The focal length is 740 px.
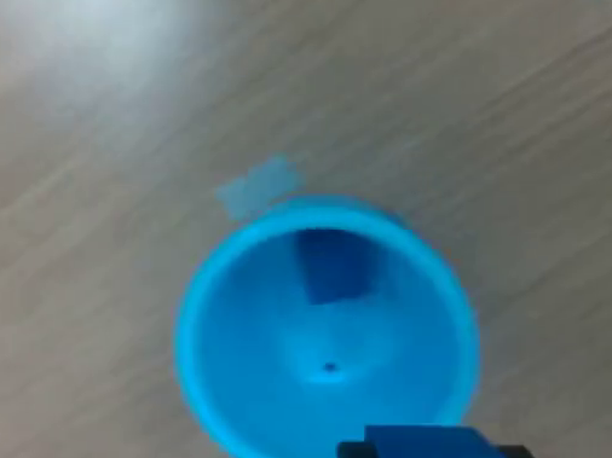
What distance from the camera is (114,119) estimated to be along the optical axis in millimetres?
304

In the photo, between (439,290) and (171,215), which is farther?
(171,215)

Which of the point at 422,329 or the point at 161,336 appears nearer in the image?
the point at 422,329

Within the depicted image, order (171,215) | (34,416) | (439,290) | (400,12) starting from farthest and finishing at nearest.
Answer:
1. (34,416)
2. (171,215)
3. (400,12)
4. (439,290)

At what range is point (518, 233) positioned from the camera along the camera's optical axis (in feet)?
1.02

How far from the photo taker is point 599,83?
0.972 ft

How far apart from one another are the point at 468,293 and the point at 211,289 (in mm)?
123

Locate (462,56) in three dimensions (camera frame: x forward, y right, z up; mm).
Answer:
(295, 62, 68)

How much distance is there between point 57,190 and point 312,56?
12.1 cm

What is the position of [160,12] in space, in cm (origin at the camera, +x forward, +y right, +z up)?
(29.4, -5.8, 8.6)

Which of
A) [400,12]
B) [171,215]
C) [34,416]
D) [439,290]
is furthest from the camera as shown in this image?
[34,416]

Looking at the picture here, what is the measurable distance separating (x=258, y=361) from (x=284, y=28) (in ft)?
0.45

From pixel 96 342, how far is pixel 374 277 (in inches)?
4.99

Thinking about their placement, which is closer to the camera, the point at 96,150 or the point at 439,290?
the point at 439,290

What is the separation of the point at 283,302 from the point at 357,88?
94 millimetres

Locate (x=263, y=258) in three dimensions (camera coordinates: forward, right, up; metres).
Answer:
(0.307, -0.018, -0.012)

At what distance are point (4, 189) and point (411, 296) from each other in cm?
17.7

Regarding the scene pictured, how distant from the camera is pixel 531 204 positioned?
1.010 feet

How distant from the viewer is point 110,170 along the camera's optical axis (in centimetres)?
30.9

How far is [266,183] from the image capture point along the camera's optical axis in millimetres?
309

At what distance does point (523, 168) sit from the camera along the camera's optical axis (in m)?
0.30

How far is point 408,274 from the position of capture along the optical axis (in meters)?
0.30

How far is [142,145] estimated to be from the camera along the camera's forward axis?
306mm
